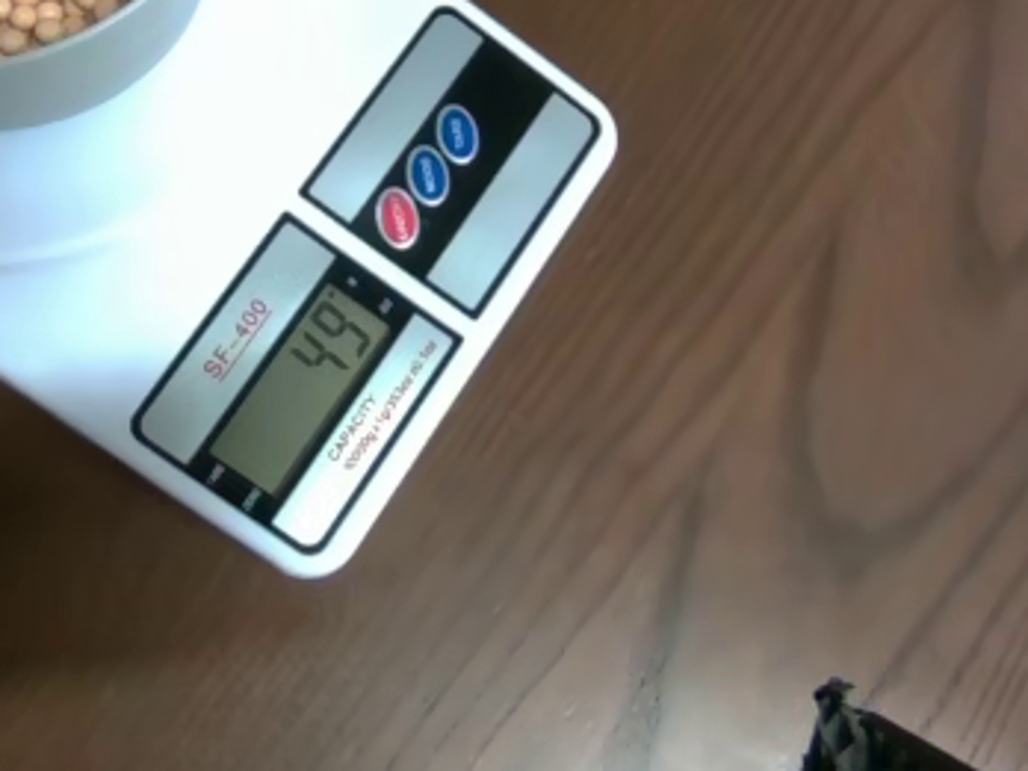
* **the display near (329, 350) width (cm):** 2
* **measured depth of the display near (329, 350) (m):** 0.24
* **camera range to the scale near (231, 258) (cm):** 24
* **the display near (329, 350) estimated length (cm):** 5
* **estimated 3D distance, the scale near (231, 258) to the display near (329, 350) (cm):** 3
